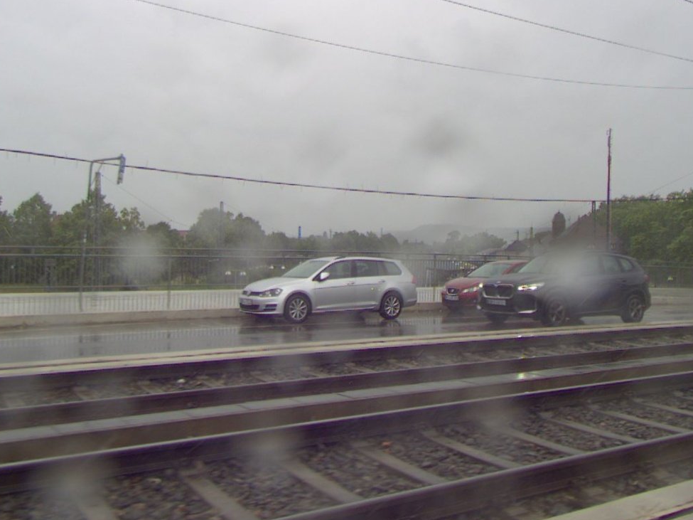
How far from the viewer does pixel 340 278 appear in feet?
53.2

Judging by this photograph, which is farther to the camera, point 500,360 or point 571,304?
point 571,304

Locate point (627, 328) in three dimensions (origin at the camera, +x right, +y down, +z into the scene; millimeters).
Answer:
(4760, 1106, 12297)

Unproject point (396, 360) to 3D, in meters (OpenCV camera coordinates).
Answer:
(0.62, 1.22, 8.98)

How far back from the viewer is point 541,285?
15666 mm

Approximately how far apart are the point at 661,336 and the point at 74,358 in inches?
366

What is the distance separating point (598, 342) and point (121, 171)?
1260cm

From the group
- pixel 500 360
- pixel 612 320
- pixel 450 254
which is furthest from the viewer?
pixel 450 254

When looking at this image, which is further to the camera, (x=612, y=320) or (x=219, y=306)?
(x=219, y=306)

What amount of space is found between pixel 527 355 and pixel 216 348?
3897mm

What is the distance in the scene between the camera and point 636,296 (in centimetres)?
1690

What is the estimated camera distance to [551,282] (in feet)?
50.7

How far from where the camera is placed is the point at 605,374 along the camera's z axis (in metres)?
8.02

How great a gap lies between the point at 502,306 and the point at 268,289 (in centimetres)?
528

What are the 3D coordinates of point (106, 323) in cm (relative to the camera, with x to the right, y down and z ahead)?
(-526, 134, 1511)

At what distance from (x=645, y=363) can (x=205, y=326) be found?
411 inches

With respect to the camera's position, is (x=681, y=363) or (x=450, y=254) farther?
(x=450, y=254)

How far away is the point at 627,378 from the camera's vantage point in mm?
7406

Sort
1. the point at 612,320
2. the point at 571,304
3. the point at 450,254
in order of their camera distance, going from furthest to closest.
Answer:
the point at 450,254 → the point at 571,304 → the point at 612,320

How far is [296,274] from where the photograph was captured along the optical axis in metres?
15.8

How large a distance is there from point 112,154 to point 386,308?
8.15 m

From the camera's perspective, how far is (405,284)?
56.8 feet

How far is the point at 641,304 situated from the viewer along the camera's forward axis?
55.7ft
